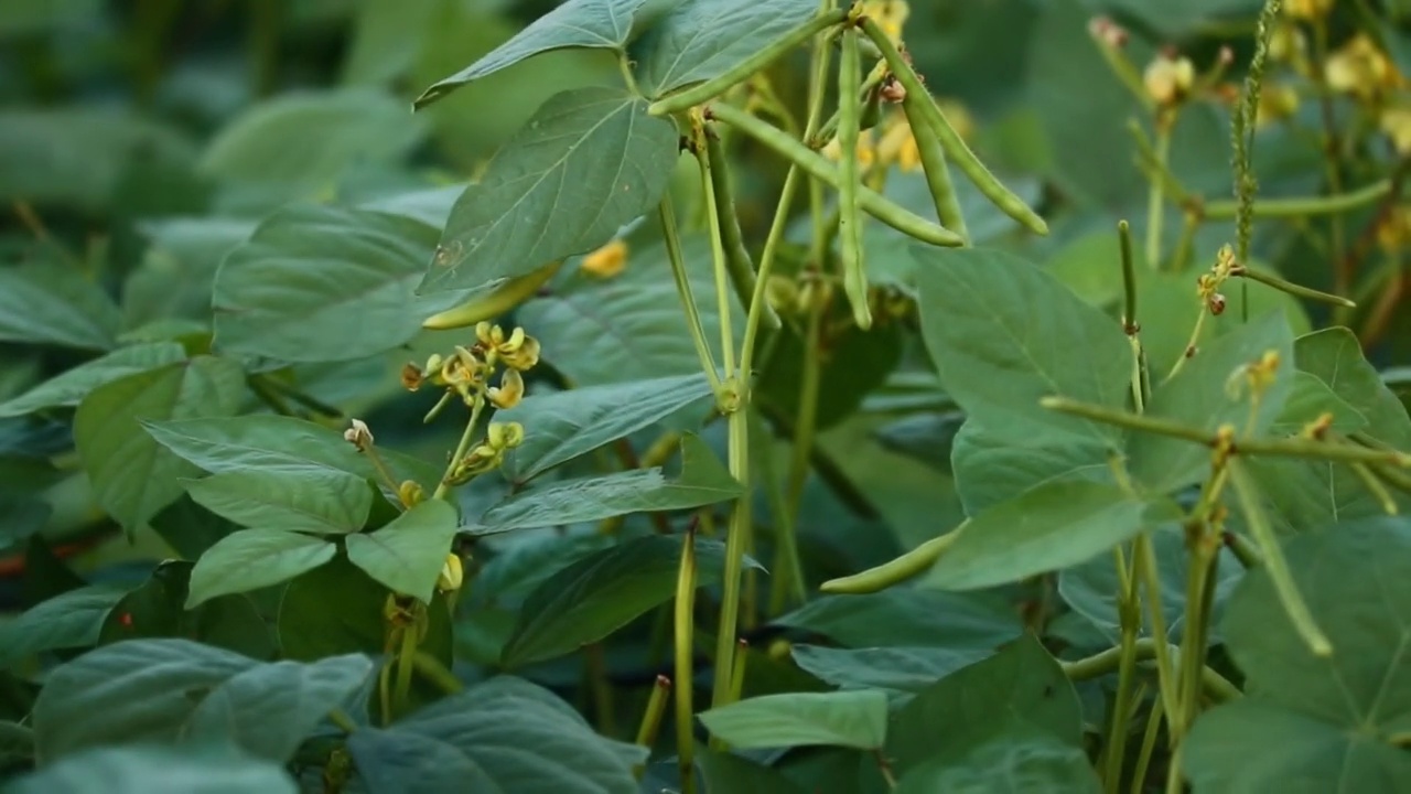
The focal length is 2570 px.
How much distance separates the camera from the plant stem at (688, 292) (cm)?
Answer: 83.1 centimeters.
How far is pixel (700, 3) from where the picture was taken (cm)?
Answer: 83.9 centimeters.
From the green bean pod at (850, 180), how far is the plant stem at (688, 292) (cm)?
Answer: 7.9 centimeters.
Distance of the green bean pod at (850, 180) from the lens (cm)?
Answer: 77.9 centimeters.
